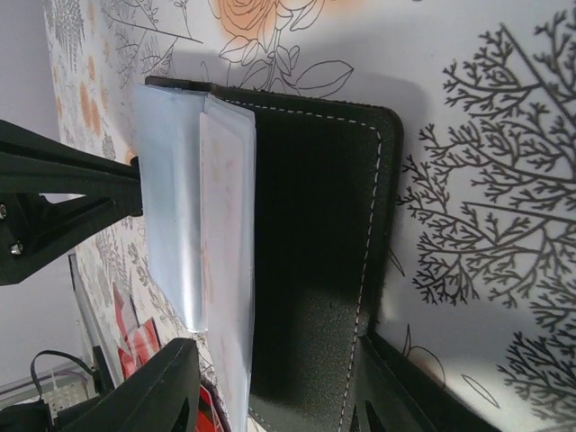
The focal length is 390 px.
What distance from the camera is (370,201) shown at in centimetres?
8.5

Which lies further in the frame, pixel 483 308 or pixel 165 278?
pixel 165 278

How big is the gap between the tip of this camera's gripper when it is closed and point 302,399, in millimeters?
33

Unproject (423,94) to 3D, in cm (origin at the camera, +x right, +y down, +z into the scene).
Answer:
(2.5, -2.3, 7.4)

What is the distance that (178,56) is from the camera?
6.29 inches

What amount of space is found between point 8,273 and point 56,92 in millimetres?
390

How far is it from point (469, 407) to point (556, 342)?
0.024m

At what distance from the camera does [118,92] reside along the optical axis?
9.62 inches

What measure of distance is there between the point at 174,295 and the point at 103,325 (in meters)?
0.396

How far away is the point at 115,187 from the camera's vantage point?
0.617 feet

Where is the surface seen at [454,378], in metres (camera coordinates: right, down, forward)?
(0.033, 0.033, 0.078)

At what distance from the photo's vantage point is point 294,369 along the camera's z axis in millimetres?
119

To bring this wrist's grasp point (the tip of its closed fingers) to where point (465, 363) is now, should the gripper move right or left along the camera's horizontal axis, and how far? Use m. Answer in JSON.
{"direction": "right", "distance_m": 0.036}

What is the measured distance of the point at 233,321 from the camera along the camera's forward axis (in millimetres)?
119

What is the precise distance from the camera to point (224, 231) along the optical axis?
118 millimetres

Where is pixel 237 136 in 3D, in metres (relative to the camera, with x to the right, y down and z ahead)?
(-0.013, -0.021, 0.101)

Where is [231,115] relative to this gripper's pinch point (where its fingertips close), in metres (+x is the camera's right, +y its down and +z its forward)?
(-0.014, -0.062, 0.008)

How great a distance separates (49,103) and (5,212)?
458 millimetres

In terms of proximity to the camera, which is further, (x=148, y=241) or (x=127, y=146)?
(x=127, y=146)

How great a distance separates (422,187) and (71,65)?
39.8cm

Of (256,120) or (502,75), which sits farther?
(256,120)

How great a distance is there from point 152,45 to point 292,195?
127mm

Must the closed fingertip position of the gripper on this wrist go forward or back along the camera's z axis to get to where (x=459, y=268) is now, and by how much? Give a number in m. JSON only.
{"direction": "back", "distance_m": 0.021}

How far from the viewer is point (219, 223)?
0.122m

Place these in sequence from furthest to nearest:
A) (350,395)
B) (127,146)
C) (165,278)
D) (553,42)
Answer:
(127,146), (165,278), (350,395), (553,42)

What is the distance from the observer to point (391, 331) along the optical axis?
9.0 centimetres

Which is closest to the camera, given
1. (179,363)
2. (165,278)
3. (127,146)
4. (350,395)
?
(179,363)
